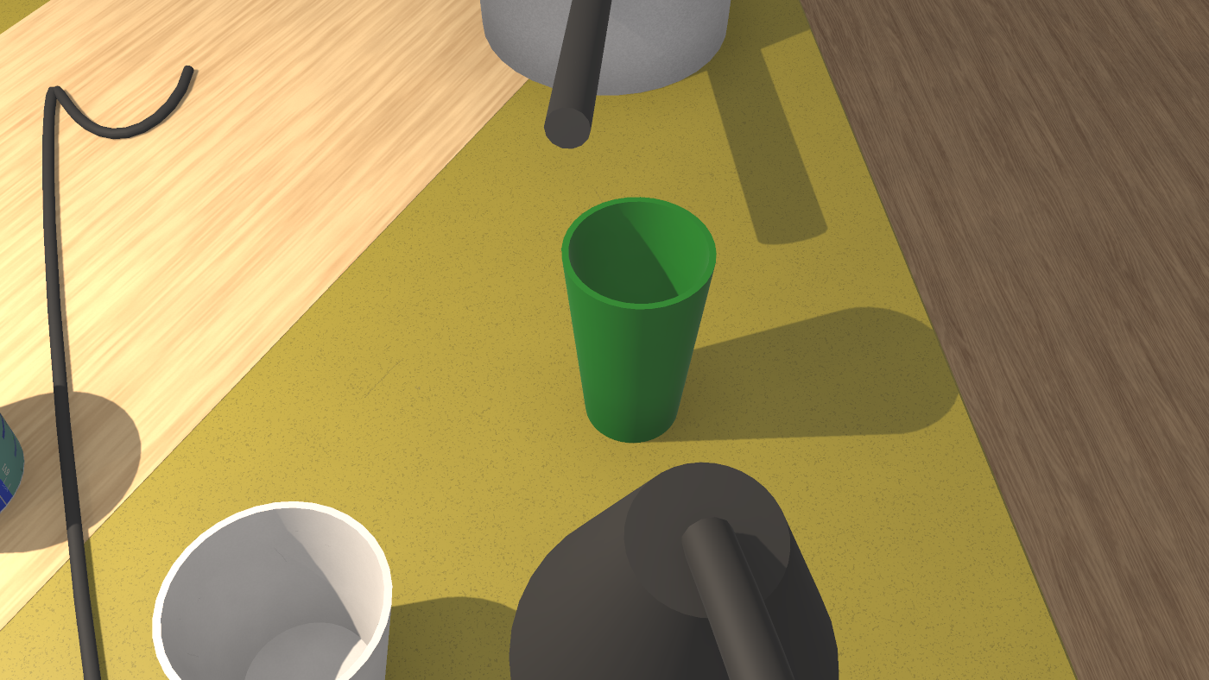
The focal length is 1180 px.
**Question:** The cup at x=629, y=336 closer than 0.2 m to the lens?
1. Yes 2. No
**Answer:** 2.

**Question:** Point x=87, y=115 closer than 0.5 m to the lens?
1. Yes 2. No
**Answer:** 2.

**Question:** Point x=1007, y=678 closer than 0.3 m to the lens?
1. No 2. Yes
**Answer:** 1.

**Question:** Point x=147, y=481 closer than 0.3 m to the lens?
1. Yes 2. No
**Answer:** 2.

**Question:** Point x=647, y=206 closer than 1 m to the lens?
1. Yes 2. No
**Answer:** 1.

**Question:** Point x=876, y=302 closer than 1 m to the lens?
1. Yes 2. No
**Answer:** 1.

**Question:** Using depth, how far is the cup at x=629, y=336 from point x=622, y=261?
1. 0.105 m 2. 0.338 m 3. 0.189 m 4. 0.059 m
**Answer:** 4.

